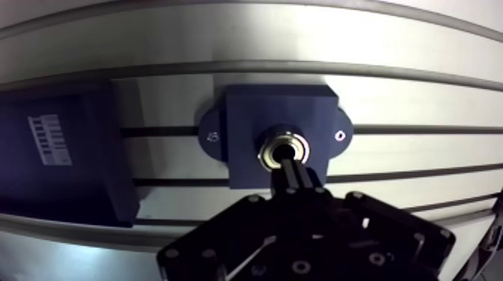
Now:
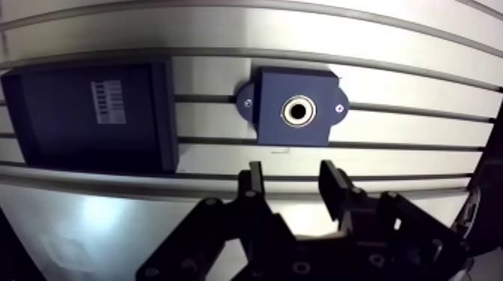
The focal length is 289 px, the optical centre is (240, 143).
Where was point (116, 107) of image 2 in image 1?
[58, 146]
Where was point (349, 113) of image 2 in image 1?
[354, 139]
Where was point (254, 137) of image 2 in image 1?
[227, 177]
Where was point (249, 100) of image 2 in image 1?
[215, 133]
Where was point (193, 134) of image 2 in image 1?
[152, 175]
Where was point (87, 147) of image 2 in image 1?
[38, 190]
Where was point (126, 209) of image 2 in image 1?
[91, 257]
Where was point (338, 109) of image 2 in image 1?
[339, 137]
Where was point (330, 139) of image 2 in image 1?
[328, 174]
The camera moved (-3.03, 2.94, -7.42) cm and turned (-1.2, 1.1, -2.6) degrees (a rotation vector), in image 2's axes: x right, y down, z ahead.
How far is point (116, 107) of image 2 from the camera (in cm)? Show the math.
In image 1: (58, 146)
Lens distortion: too large to triangulate
Depth by eye ≈ 28.7 cm
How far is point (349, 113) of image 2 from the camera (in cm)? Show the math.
In image 1: (354, 139)
Lens distortion: too large to triangulate
Depth by eye ≈ 30.2 cm
